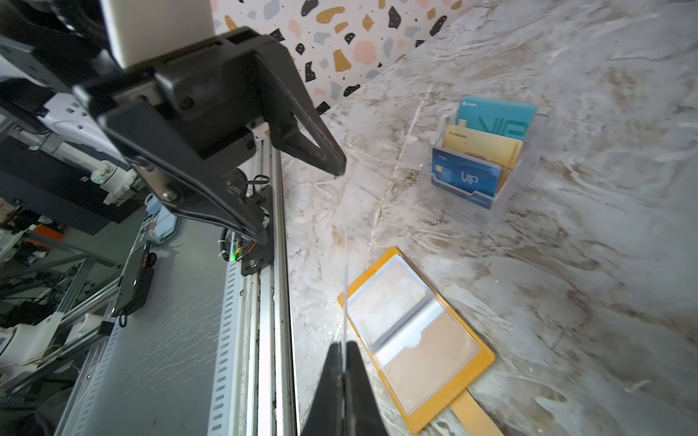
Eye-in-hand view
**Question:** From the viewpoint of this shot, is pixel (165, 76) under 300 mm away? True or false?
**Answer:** true

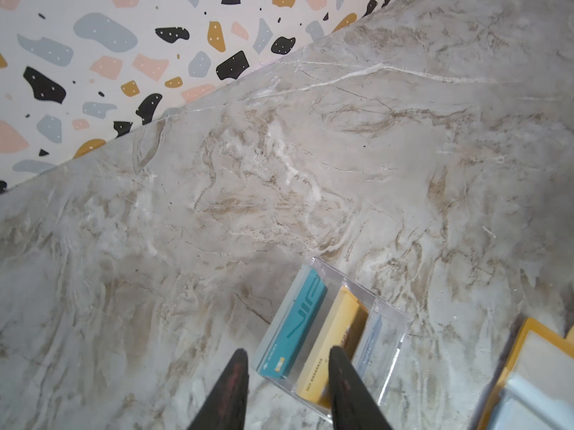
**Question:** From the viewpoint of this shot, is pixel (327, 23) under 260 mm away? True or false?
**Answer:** false

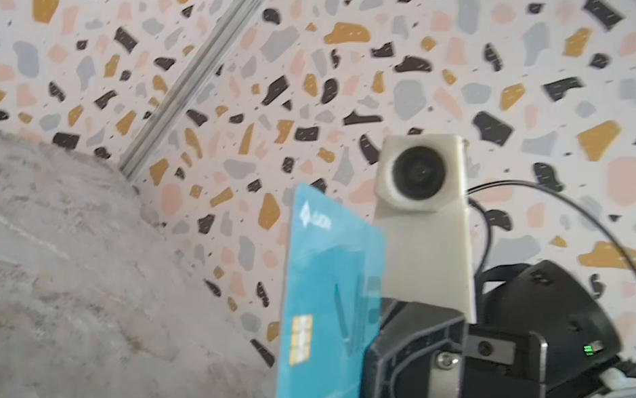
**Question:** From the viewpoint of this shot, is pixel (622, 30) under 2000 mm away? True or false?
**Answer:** true

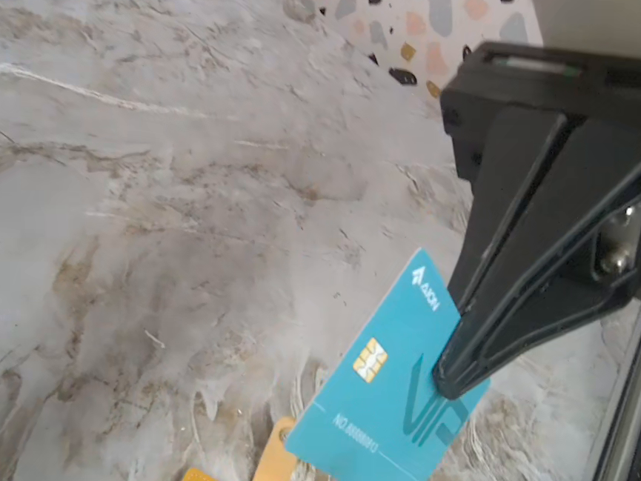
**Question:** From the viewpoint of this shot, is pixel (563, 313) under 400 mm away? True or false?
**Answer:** true

